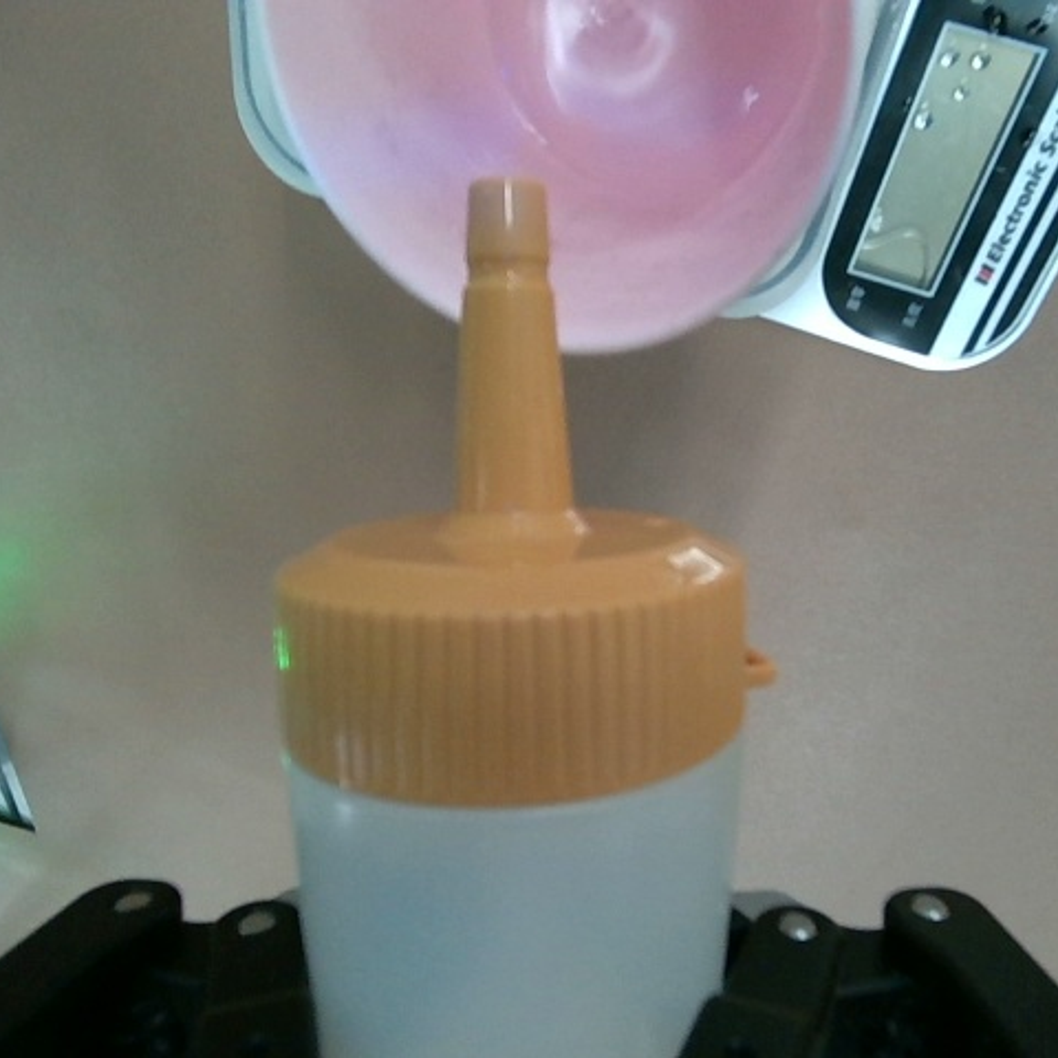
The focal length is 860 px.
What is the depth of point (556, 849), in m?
0.080
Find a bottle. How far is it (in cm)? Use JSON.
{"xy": [516, 671], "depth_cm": 7.5}
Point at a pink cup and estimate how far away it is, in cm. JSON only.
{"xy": [679, 126], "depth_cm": 17.7}
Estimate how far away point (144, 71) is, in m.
0.247
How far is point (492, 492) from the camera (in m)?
0.093
